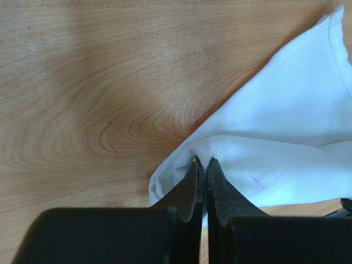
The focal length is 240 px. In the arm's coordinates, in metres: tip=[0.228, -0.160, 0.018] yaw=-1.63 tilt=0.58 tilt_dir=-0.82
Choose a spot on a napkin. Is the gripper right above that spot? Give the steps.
Napkin: at (300, 110)
Where the gripper would land: (197, 153)
Error right in the image ≈ 0.082 m
Error up in the image ≈ 0.021 m
Image right, in the arm's axes = (cos(yaw), sin(yaw)) = (cos(-1.63), sin(-1.63)) = (-0.059, -0.998)
Image up, in the arm's axes = (-sin(yaw), cos(yaw)) = (0.998, -0.059)
Move = error right × image right + error up × image up = 0.082 × (-0.059, -0.998) + 0.021 × (0.998, -0.059) = (0.016, -0.083) m
New position = tip + move = (0.228, -0.160) + (0.016, -0.083) = (0.244, -0.243) m
Distance to move = √(0.016² + (-0.083)²) = 0.085 m
Lined up (within 0.02 m)? 0.085 ≥ 0.02, so no
